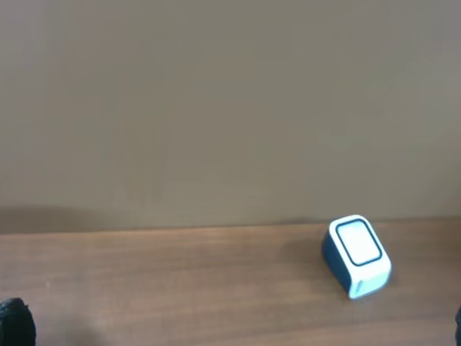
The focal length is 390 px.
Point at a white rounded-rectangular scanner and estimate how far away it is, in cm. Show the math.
Pixel: (355, 256)
Edges: (335, 220), (375, 290)
Apparent size = √((375 − 335)² + (290 − 220)²) = 81 px
True size ≈ 14.0 cm
Distance from the camera = focal length × true size ÷ apparent size = 390 × 14.0 ÷ 81 = 67.4 cm
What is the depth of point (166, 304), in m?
0.63
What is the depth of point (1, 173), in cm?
61.1
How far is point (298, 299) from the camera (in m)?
0.67
